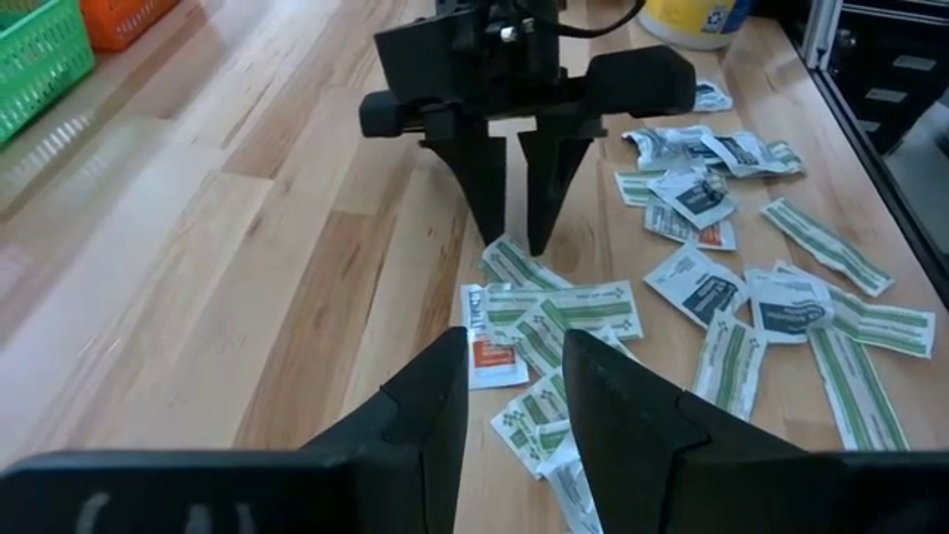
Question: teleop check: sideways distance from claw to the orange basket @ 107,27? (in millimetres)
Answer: 298 mm left

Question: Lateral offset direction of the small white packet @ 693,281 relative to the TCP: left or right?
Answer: right

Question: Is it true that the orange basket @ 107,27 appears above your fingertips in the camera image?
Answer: yes

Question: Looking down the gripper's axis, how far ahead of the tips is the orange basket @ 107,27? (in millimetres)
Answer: 312 mm

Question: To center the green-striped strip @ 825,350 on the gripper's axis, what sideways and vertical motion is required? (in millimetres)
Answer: 190 mm right / 81 mm down

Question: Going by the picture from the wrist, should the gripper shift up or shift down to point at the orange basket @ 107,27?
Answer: up

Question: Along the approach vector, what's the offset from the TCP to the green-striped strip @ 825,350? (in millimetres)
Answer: 146 mm

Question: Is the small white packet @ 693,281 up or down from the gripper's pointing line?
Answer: down

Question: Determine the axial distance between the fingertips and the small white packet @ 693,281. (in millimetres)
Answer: 180 mm

